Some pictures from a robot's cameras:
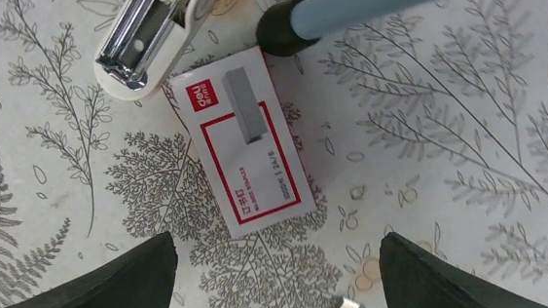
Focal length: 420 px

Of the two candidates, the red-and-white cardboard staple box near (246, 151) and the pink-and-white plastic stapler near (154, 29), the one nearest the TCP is the red-and-white cardboard staple box.
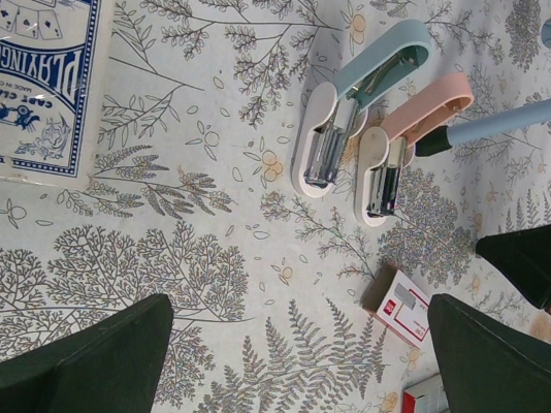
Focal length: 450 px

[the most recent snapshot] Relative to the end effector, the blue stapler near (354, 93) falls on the right.
